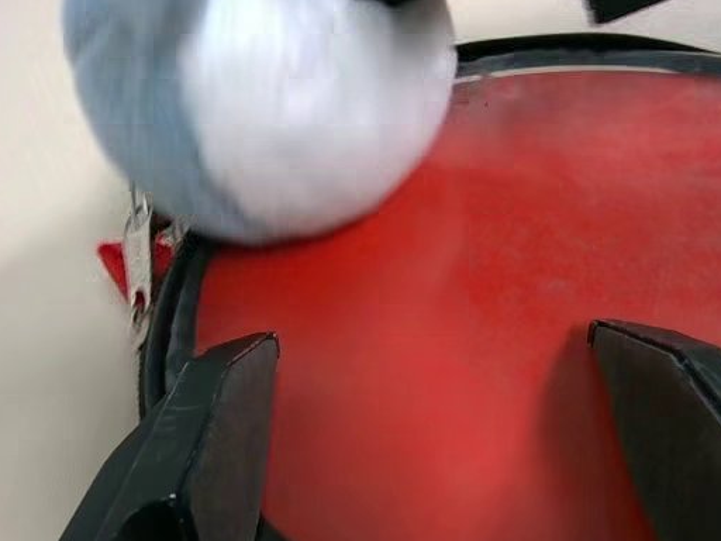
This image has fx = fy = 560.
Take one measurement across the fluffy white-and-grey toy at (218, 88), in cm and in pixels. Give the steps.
Real size ~ 8.0 cm
Endpoints: (67, 53), (432, 139)
Apparent size = sqrt((432 - 67)**2 + (139 - 53)**2) = 375 px
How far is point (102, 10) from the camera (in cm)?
9.7
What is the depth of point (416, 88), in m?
0.13
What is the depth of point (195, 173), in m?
0.11
